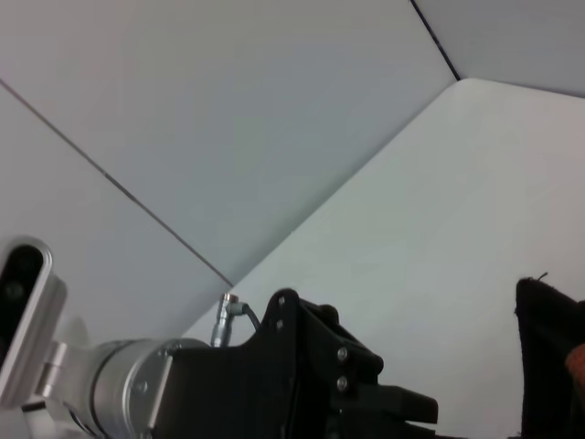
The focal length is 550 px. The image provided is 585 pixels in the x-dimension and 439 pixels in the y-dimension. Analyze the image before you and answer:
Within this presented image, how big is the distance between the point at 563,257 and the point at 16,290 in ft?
1.23

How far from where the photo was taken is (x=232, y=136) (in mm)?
647

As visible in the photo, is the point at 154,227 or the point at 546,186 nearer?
the point at 546,186

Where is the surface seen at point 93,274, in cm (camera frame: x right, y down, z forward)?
(-23.9, 6.3, 64.9)

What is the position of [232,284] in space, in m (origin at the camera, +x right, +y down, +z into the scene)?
(-0.087, 0.084, 0.723)

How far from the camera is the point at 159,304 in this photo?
27.33 inches

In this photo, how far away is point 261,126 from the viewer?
655 mm

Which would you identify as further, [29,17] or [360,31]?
[360,31]

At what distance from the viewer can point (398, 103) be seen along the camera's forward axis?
0.71m

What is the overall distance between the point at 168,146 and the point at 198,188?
62 millimetres

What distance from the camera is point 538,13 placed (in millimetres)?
511

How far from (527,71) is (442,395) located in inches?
14.39

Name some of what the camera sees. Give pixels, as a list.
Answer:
- bag [550, 358]

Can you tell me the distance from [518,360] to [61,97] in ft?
1.59

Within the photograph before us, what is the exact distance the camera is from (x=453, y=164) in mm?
594

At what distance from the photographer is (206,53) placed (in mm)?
599

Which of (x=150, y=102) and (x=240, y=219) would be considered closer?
(x=150, y=102)

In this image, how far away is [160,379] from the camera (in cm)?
25.1
